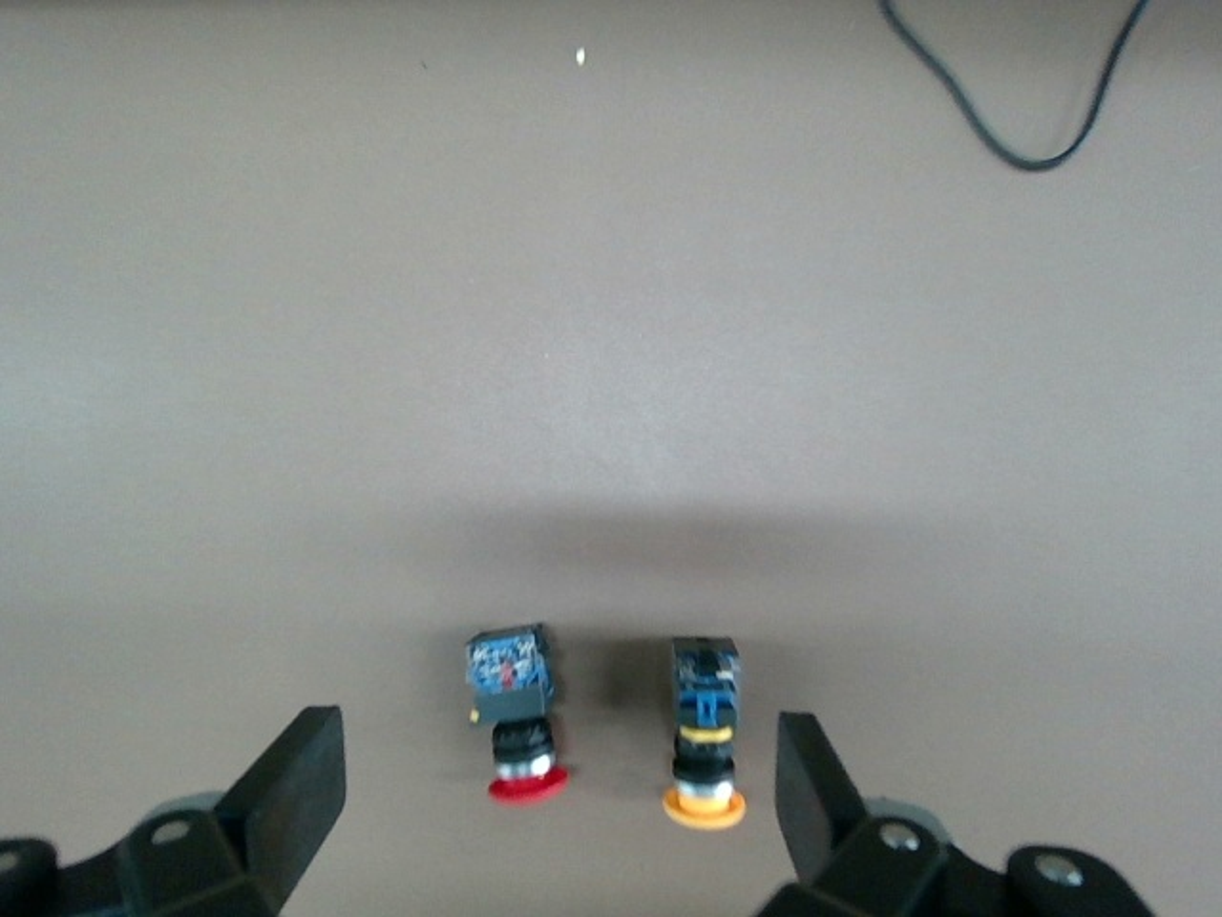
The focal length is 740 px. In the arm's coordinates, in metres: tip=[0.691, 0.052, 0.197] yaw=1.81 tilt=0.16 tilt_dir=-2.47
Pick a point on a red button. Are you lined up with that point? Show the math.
Red button: at (516, 711)
Going straight down, the gripper lands at: (618, 591)
Offset right in the picture ≈ -0.047 m
Offset up in the picture ≈ -0.051 m
Picture right, in the arm's axes = (cos(yaw), sin(yaw)) = (cos(1.81), sin(1.81)) = (-0.237, 0.972)
Picture up, in the arm's axes = (-sin(yaw), cos(yaw)) = (-0.972, -0.237)
Move = offset right × picture right + offset up × picture up = -0.047 × (-0.237, 0.972) + (-0.051) × (-0.972, -0.237) = (0.061, -0.034) m
Target = tip + move = (0.691, 0.052) + (0.061, -0.034) = (0.752, 0.018) m
Length of the move = √(0.061² + (-0.034)²) = 0.070 m
Lined up (within 0.02 m)? 0.070 ≥ 0.02, so no
